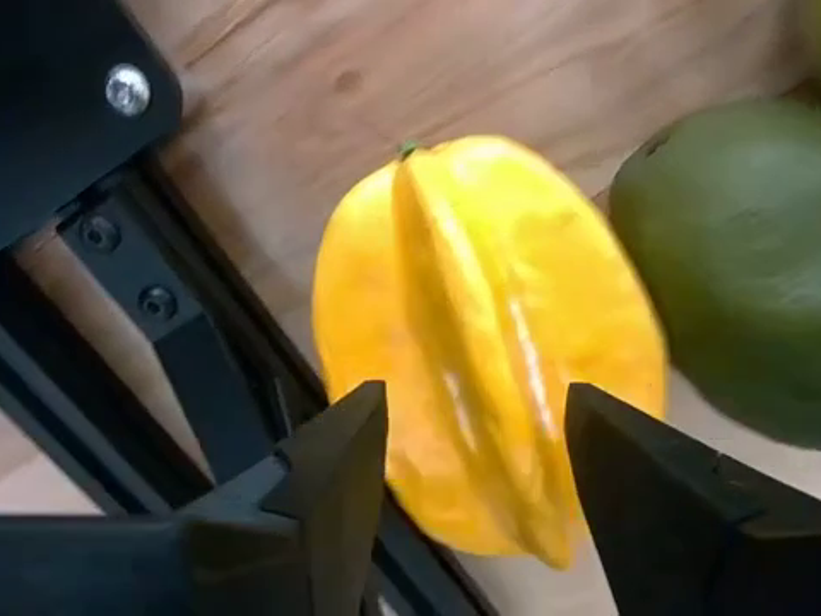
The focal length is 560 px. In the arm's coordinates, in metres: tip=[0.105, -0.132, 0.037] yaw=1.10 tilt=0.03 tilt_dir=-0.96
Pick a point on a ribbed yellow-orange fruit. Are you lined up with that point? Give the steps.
Ribbed yellow-orange fruit: at (484, 308)
Spot straight below the gripper: (485, 389)
Error right in the image: about -0.001 m
Error up in the image: about 0.017 m
Image right, in the arm's axes = (cos(yaw), sin(yaw)) = (cos(1.10), sin(1.10)) = (0.454, 0.891)
Image up, in the arm's axes = (-sin(yaw), cos(yaw)) = (-0.891, 0.454)
Move = error right * image right + error up * image up = -0.001 * (0.454, 0.891) + 0.017 * (-0.891, 0.454) = (-0.016, 0.007) m
Target = tip + move = (0.105, -0.132) + (-0.016, 0.007) = (0.089, -0.125) m
Length of the move = sqrt((-0.016)^2 + 0.007^2) = 0.017 m
Lined up (within 0.02 m)? 0.017 < 0.02, so yes
